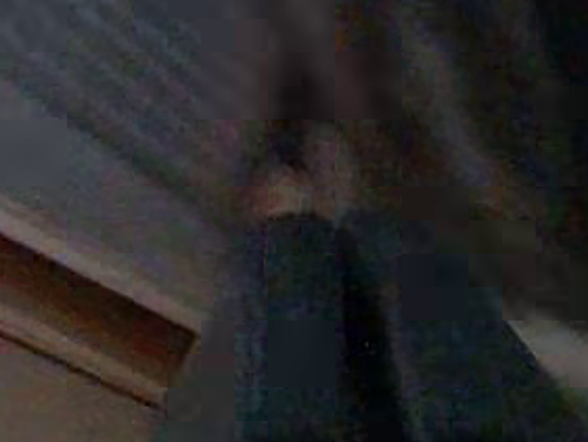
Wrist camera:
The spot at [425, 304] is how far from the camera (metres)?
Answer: approximately 0.072 metres
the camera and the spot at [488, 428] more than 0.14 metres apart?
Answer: no
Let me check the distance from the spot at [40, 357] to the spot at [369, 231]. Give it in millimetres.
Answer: approximately 497 millimetres
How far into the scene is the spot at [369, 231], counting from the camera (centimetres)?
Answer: approximately 8.3 centimetres
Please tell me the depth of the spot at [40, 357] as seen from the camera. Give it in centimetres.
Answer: approximately 54.3 centimetres
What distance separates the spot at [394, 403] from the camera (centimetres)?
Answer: approximately 6.5 centimetres
